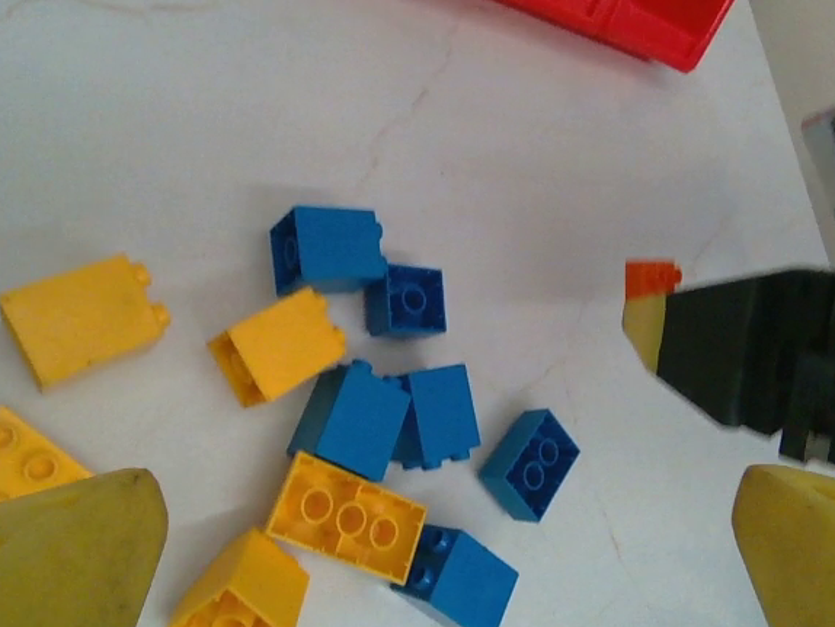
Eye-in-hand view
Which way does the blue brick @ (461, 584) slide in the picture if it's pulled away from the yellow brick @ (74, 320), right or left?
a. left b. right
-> b
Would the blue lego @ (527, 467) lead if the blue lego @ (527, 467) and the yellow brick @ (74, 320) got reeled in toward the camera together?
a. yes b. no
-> b
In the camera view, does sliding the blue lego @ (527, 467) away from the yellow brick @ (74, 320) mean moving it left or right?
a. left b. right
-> b
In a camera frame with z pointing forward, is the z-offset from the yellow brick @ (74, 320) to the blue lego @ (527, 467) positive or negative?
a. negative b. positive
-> b
